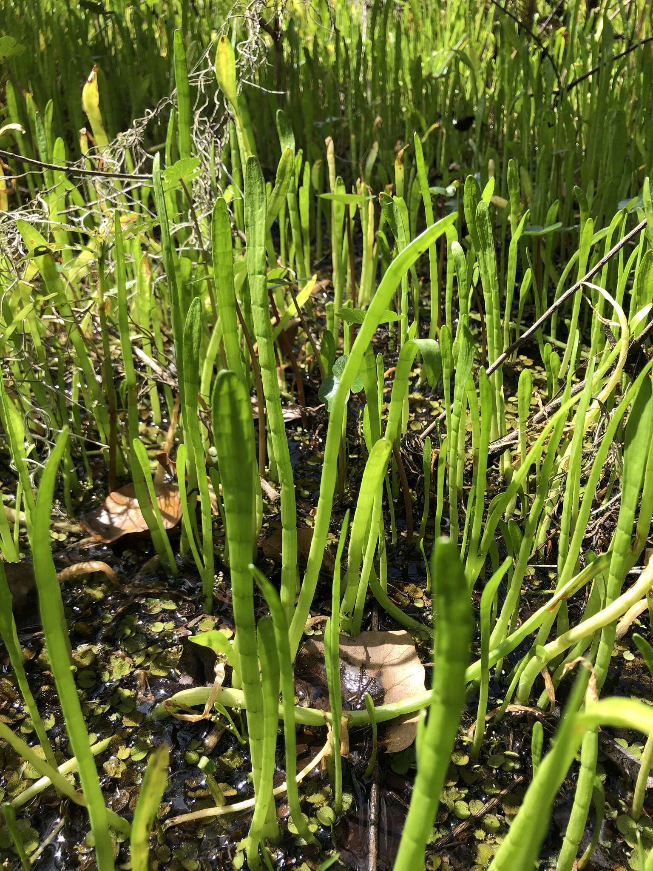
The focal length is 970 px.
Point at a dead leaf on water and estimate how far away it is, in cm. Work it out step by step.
Location: (367, 675)
Edge pixels: (299, 656), (424, 691)
Span in pixels = √((424 - 299)² + (691 - 656)²) = 130 px
Actual span ≈ 5.3 cm
Distance = focal length × actual span / span in pixels = 970 × 5.3 / 130 = 39.5 cm
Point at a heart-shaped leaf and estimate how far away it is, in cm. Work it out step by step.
Location: (360, 316)
Edge pixels: (335, 314), (401, 317)
Span in pixels = √((401 - 335)² + (317 - 314)²) = 66 px
Actual span ≈ 2.9 cm
Distance = focal length × actual span / span in pixels = 970 × 2.9 / 66 = 42.6 cm
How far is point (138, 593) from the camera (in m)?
0.450
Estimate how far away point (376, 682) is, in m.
0.395
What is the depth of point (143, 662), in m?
0.415
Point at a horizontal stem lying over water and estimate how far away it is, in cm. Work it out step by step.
Location: (413, 700)
Edge pixels: (152, 714), (608, 565)
Span in pixels = √((608 - 152)² + (714 - 565)²) = 480 px
Actual span ≈ 17.9 cm
Distance = focal length × actual span / span in pixels = 970 × 17.9 / 480 = 36.2 cm
